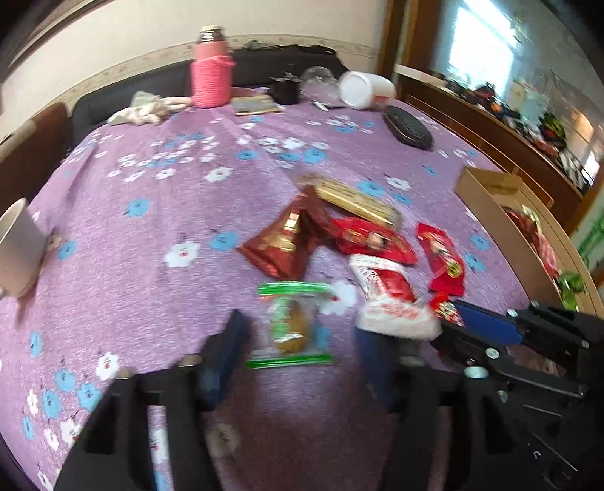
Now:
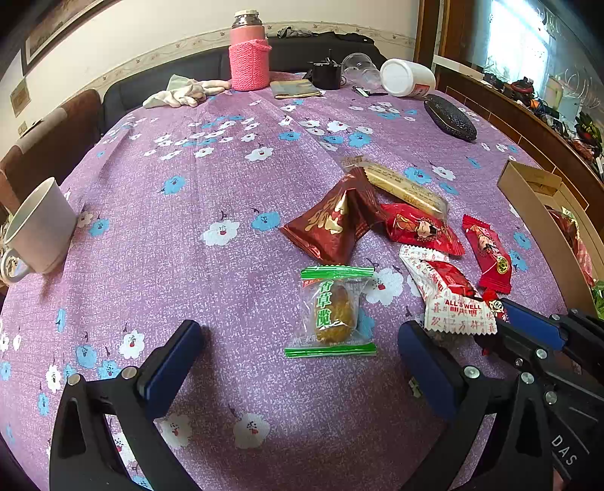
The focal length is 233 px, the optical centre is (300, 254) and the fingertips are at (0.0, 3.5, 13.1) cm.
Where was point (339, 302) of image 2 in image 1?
[294, 315]
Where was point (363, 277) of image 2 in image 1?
[316, 291]
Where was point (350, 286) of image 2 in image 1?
[303, 300]
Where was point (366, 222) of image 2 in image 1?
[319, 238]
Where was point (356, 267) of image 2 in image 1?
[309, 282]
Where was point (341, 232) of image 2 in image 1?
[294, 249]
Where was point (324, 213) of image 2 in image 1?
[277, 233]
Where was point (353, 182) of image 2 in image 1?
[305, 201]
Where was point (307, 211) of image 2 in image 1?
[263, 230]
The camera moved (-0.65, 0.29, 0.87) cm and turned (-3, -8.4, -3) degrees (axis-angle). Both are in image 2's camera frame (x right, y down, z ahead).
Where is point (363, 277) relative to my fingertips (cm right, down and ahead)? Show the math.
Same point in image 1: (316, 291)
Lens distortion: too large to triangulate
Depth ≈ 12.3 cm
Right of the camera = (x - centre x) * depth / focal length = (363 - 300) * 12.3 / 233 = 3.3 cm
Down from the camera = (y - centre y) * depth / focal length = (277 - 254) * 12.3 / 233 = 1.2 cm
Offset = (right, down, depth) - fingertips = (3.3, 1.2, 12.3) - (0.0, 3.5, 13.1) = (3.3, -2.3, -0.8) cm
Is that point where the fingertips would close? no
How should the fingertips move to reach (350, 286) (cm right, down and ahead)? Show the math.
Same point in image 1: (303, 300)
Lens distortion: too large to triangulate
Depth ≈ 12.0 cm
Right of the camera = (x - centre x) * depth / focal length = (350 - 300) * 12.0 / 233 = 2.6 cm
Down from the camera = (y - centre y) * depth / focal length = (286 - 254) * 12.0 / 233 = 1.6 cm
Offset = (right, down, depth) - fingertips = (2.6, 1.6, 12.0) - (0.0, 3.5, 13.1) = (2.6, -1.9, -1.1) cm
Is that point where the fingertips would close? no
